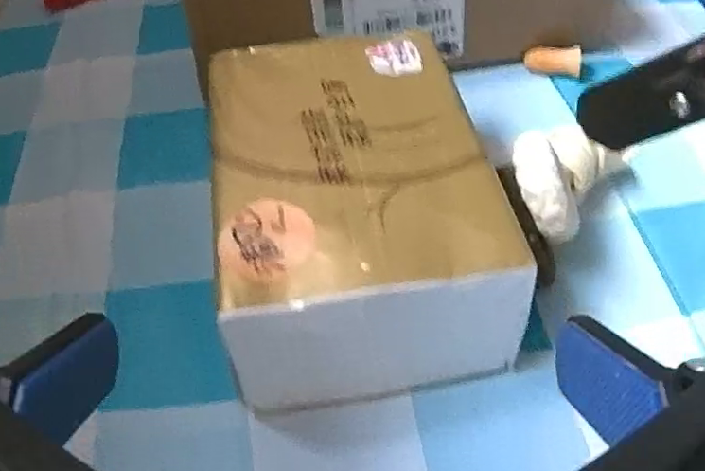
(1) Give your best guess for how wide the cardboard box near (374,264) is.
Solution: 9.1 centimeters
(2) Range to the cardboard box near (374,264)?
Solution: 20.2 centimeters
